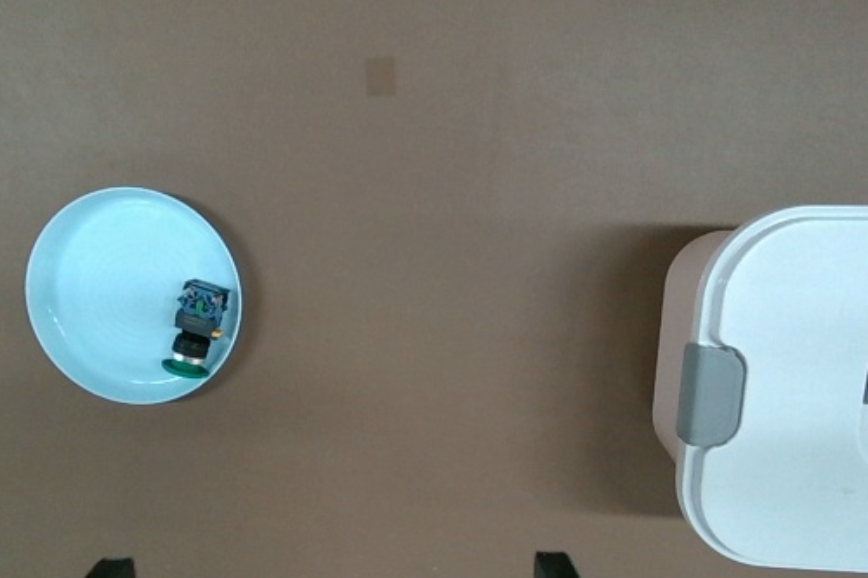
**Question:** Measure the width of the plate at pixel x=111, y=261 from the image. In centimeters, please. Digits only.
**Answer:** 18.5

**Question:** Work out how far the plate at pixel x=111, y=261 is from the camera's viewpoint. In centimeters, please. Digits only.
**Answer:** 57.7

